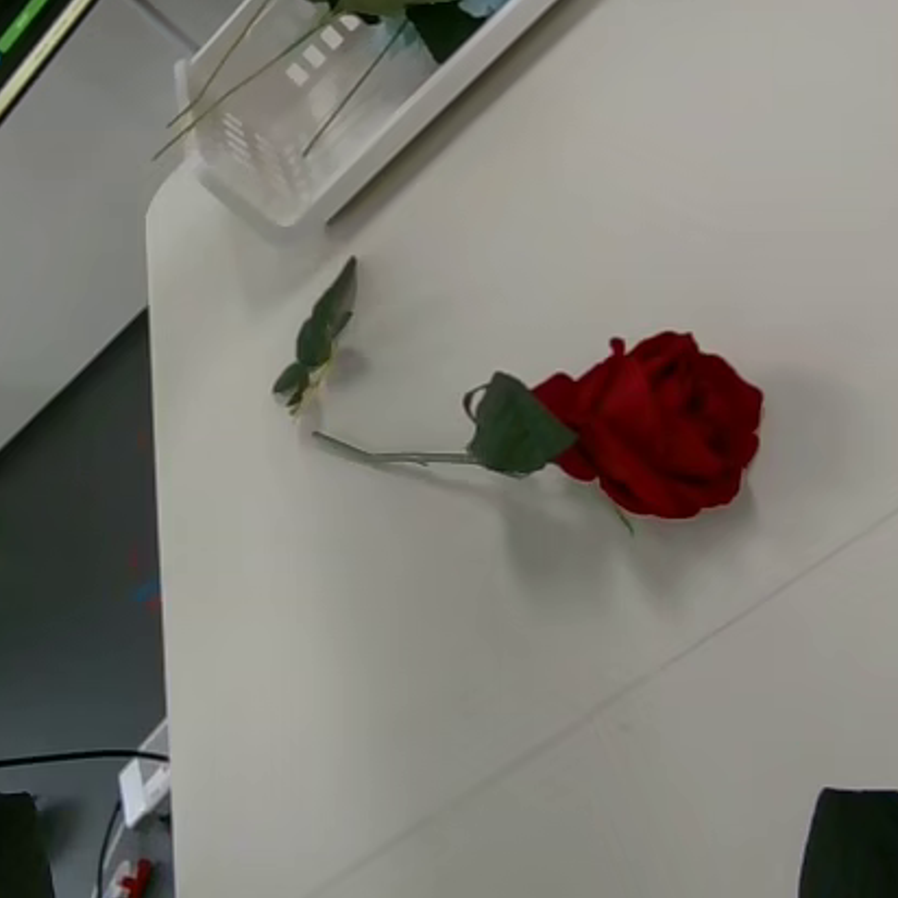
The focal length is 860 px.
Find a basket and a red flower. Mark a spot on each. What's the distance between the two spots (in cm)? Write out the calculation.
Basket: pixel (280, 153), depth ~ 83.0 cm
Red flower: pixel (665, 423), depth ~ 33.4 cm
Gap across the image ~ 33.1 cm
Depth gap = 83.0 - 33.4 = 49.6 cm
Straight-line distance = sqrt(gap across the image**2 + depth gap**2) = sqrt(33.1**2 + 49.6**2) = 59.6 cm
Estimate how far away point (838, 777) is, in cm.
28.9
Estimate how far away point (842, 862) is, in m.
0.086
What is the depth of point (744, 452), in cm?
35.3
